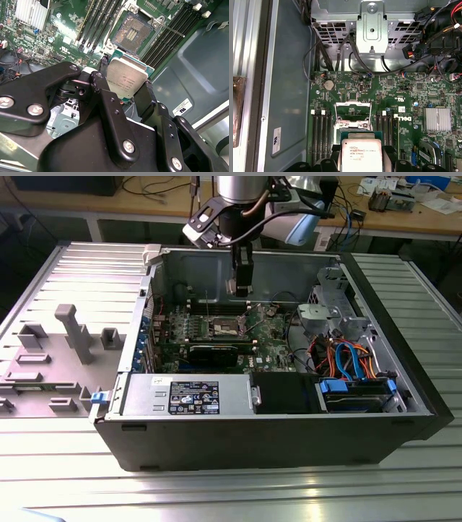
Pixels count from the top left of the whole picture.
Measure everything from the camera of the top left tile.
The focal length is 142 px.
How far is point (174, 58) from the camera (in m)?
0.27
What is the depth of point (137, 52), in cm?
26.6
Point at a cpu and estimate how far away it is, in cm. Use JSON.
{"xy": [127, 76], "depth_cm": 14.5}
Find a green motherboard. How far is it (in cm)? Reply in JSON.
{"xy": [61, 53], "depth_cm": 27.1}
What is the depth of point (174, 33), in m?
0.24
